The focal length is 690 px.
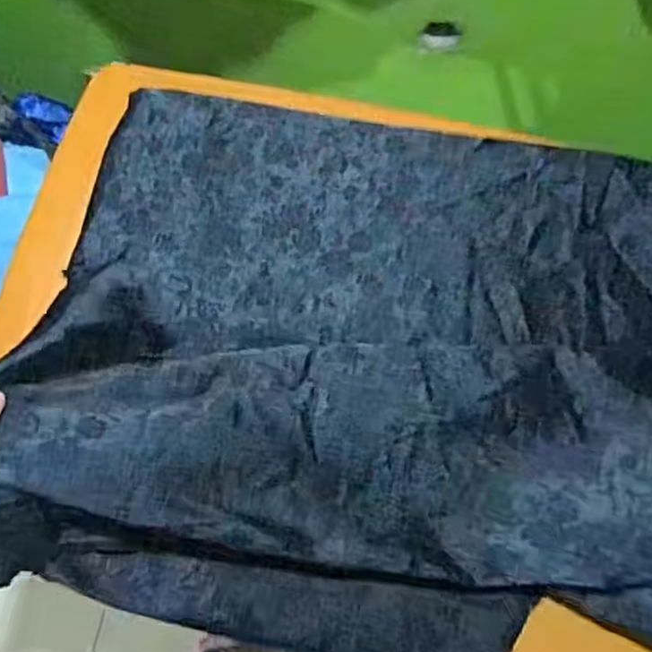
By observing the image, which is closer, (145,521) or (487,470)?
(145,521)

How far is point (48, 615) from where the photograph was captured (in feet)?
3.750

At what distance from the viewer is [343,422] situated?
55.8cm

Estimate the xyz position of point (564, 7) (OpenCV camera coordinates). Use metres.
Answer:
(0.319, -0.434, 1.002)

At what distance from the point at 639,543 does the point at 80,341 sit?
0.435m

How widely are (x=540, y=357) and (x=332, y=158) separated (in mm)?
257

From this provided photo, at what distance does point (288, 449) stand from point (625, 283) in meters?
0.339

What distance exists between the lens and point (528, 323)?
0.622 m

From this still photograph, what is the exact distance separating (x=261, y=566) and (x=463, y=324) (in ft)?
0.871

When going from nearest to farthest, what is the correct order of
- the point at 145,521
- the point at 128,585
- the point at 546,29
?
1. the point at 145,521
2. the point at 128,585
3. the point at 546,29

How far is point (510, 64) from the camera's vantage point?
106.7 cm

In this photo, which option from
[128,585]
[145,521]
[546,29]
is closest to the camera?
[145,521]

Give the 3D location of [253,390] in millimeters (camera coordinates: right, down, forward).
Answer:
(-61, 53, 547)

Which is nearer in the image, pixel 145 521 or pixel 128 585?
pixel 145 521

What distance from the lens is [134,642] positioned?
3.780 feet

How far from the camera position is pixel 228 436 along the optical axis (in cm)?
52.2

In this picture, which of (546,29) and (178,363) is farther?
(546,29)

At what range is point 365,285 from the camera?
0.620 m

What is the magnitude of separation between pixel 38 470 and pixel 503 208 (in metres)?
0.463

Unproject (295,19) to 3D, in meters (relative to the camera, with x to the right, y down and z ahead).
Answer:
(-0.051, -0.463, 1.062)

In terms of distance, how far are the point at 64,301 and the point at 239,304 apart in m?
0.148

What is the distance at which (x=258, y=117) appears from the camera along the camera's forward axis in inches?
25.47

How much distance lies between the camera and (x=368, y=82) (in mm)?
1114
